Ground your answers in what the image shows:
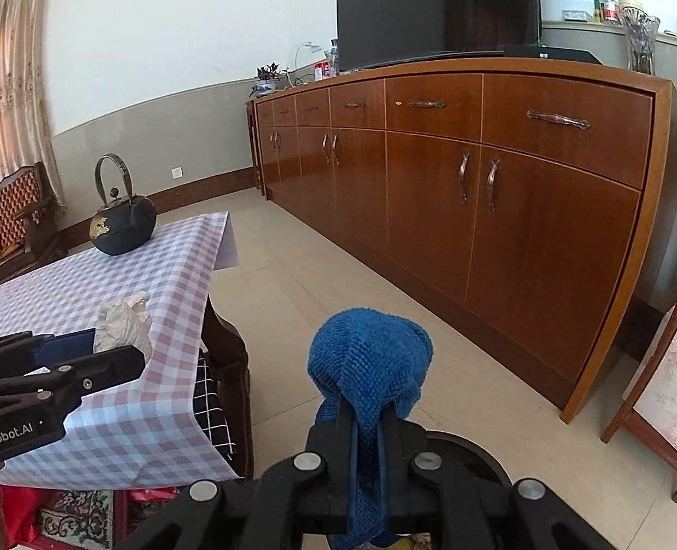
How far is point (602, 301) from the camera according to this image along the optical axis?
49.7 cm

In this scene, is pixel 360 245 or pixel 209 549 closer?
pixel 209 549

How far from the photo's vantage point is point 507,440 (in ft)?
2.003

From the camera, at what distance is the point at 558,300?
0.599 metres

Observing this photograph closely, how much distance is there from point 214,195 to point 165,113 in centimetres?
86.6

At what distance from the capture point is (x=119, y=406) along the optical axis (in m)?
0.228

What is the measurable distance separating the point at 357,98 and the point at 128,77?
2192 mm

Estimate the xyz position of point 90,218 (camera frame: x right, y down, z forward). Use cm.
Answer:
(-208.6, -53.0, 223.9)

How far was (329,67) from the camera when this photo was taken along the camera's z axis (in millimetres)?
1697

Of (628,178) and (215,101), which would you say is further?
(215,101)

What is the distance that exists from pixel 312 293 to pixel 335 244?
0.422 metres

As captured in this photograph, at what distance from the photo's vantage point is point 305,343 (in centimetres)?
99.2

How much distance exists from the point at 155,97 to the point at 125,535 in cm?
280.8

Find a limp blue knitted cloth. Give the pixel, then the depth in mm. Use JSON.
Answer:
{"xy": [370, 363], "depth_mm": 99}

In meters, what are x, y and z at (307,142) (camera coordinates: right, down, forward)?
(-0.155, -0.634, 1.518)

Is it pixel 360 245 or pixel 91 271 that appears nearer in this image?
pixel 91 271

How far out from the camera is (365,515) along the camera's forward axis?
0.092 m

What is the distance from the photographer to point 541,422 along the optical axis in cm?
63.1
